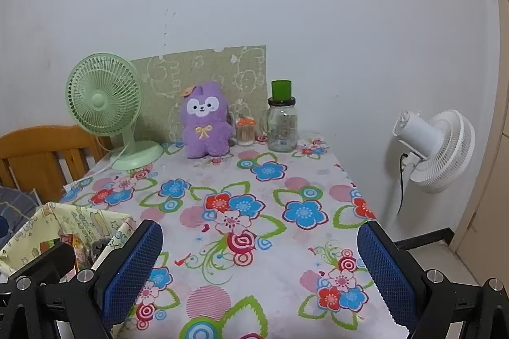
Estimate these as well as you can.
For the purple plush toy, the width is 12.6 cm.
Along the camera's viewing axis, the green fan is 49.0 cm out.
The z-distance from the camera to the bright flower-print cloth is 27.2 cm.
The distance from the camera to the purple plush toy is 64.5 cm.
